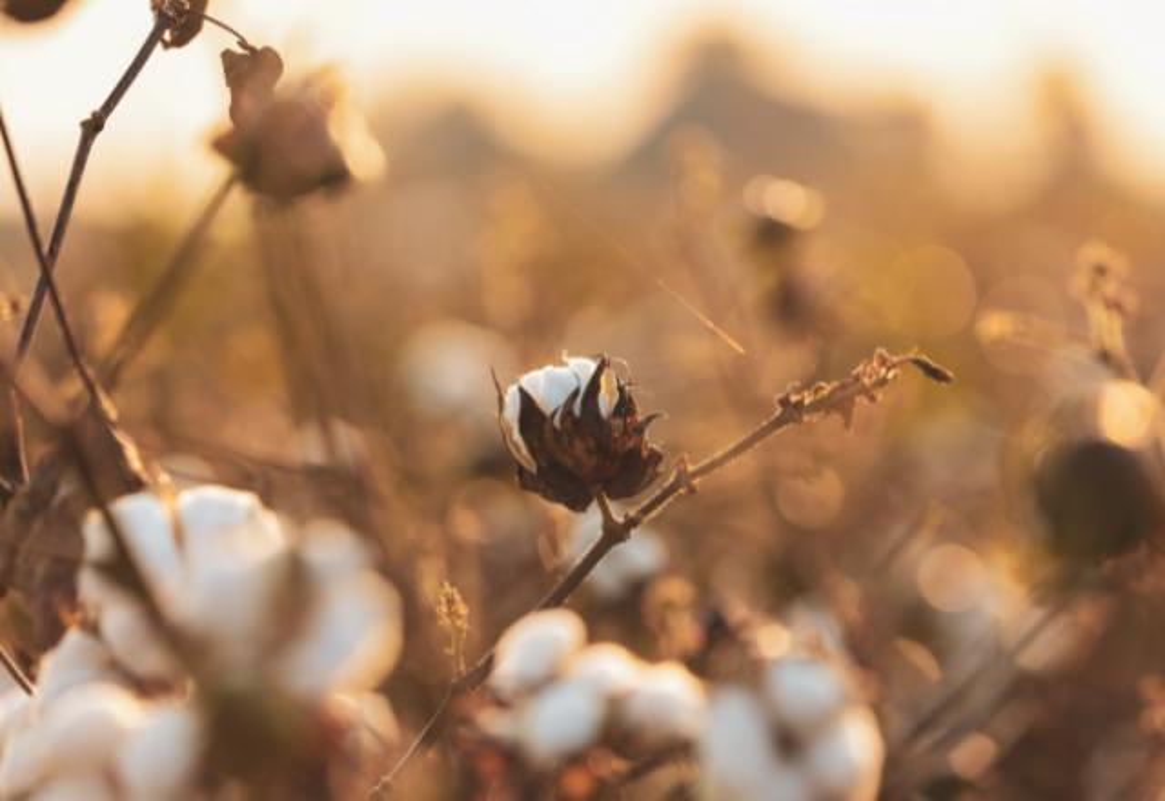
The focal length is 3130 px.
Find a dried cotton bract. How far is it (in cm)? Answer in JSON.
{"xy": [293, 130], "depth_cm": 86.6}
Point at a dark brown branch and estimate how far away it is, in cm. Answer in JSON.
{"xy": [79, 173], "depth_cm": 77.6}
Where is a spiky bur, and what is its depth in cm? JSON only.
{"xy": [577, 434], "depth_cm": 74.9}
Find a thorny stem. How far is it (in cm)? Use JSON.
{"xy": [674, 490], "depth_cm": 73.5}
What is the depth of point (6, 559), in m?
0.786
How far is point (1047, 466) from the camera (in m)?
0.863
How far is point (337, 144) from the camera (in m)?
0.867
